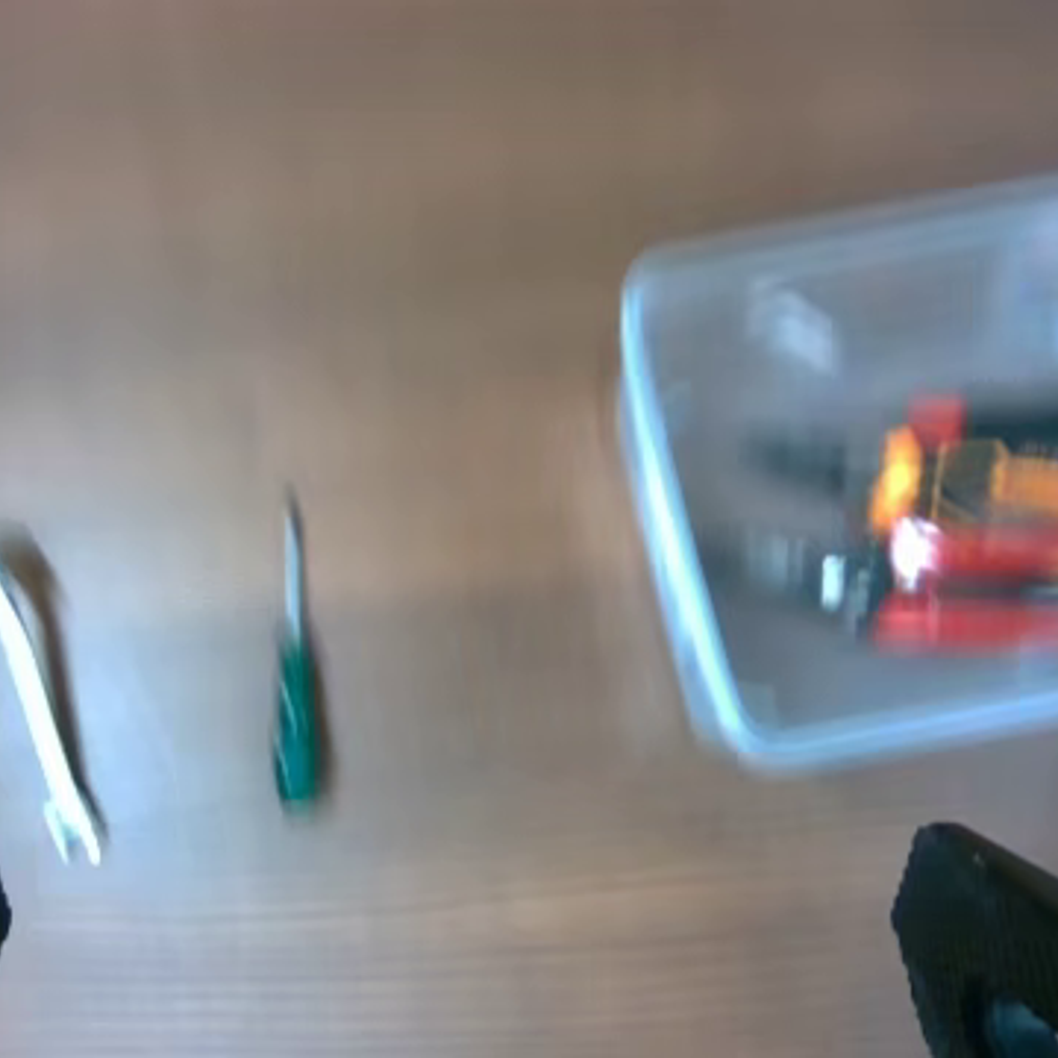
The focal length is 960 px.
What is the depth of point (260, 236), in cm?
46.4
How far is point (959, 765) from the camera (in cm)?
39.8
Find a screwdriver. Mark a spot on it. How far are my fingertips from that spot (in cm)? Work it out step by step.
Where the fingertips would meet: pixel (448, 869), depth: about 9.5 cm
Screwdriver: pixel (301, 724), depth: about 40.3 cm
Ahead = object depth - fingertip depth = 40.3 - 9.5 = 30.8 cm
Right of the fingertips: about -6.5 cm
Down from the fingertips: about 4.7 cm
Total distance = sqrt(ahead^2 + right^2 + down^2) = sqrt(30.8^2 + (-6.5)^2 + 4.7^2) = 31.8 cm
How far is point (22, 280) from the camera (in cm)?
46.2
